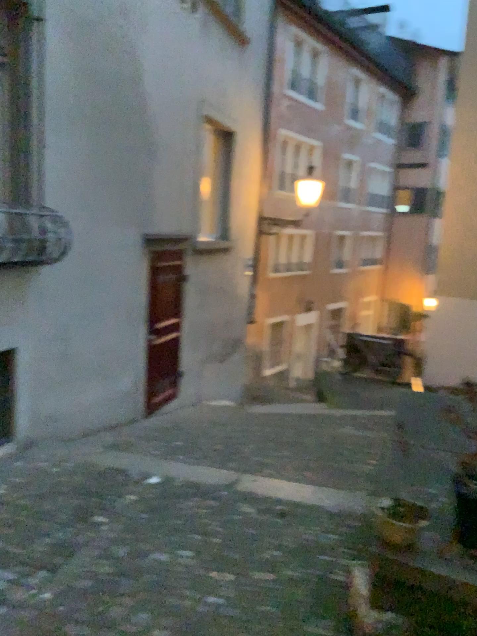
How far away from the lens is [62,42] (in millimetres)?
3906

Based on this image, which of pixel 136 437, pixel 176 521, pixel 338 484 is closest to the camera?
pixel 176 521

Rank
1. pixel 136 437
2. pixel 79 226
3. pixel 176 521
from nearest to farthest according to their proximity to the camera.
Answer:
pixel 176 521 → pixel 79 226 → pixel 136 437

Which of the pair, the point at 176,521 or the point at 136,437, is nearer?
the point at 176,521

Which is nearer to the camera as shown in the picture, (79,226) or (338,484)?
(338,484)

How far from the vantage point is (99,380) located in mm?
4832

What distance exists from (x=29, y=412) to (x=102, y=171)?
2.07 metres

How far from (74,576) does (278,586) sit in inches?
35.6

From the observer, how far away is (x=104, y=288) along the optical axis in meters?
4.79

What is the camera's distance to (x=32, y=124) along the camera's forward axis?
12.8ft

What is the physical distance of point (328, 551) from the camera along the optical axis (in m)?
2.78

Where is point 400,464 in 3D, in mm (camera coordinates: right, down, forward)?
(763, 721, 2500)

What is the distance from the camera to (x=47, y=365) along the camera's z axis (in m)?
4.37

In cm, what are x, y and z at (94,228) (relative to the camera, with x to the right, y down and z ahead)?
(-122, -70, 453)

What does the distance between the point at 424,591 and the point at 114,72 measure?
4257 millimetres

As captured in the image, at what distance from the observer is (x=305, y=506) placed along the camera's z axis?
11.3 ft

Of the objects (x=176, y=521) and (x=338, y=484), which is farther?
(x=338, y=484)

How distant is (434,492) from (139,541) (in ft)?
4.96

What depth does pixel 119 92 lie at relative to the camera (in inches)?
178

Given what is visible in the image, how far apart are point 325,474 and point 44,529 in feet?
7.80

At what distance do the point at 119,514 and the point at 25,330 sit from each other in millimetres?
1807

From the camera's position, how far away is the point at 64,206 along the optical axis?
421cm

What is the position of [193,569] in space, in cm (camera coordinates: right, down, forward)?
(-20, 121, 249)
